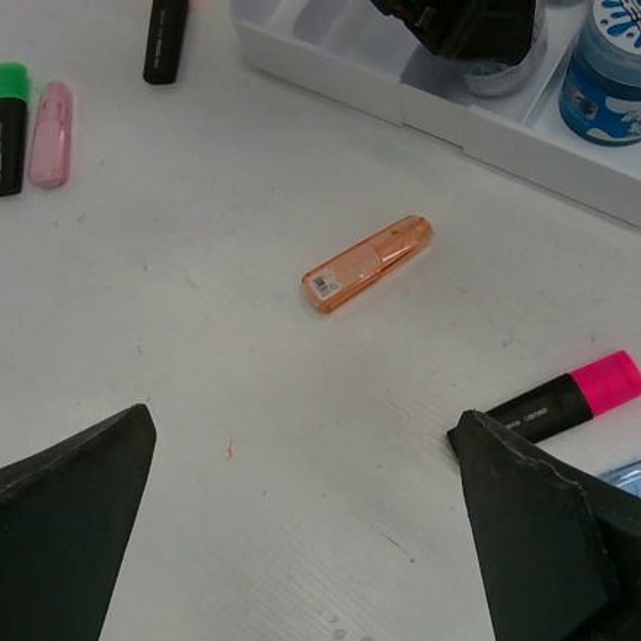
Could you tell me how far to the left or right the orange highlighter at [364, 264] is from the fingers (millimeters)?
Looks like 27mm right.

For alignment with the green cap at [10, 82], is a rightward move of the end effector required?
no

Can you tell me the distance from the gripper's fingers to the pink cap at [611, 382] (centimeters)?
Looks like 21cm.

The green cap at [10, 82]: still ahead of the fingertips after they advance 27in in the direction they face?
no

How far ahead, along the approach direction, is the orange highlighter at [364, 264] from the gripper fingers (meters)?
0.18m.

